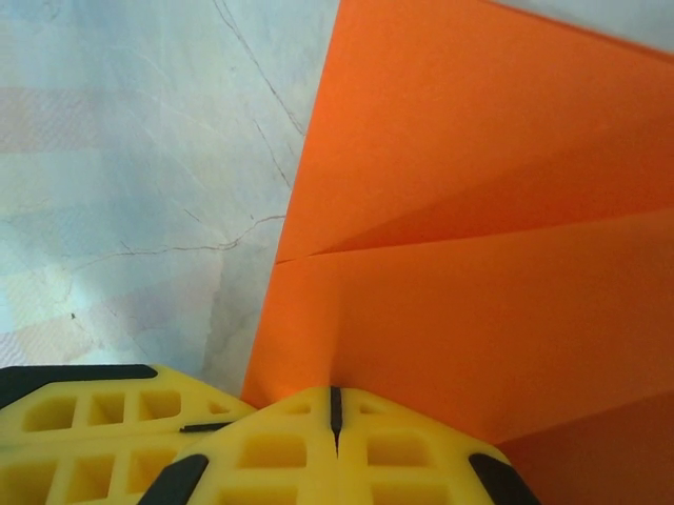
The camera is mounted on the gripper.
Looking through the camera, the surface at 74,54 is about 13.2 cm away.
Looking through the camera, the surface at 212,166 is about 10.2 cm away.
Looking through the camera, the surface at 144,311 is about 14.9 cm away.
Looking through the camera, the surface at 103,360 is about 19.2 cm away.
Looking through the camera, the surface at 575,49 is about 5.0 cm away.
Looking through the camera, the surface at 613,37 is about 4.8 cm away.
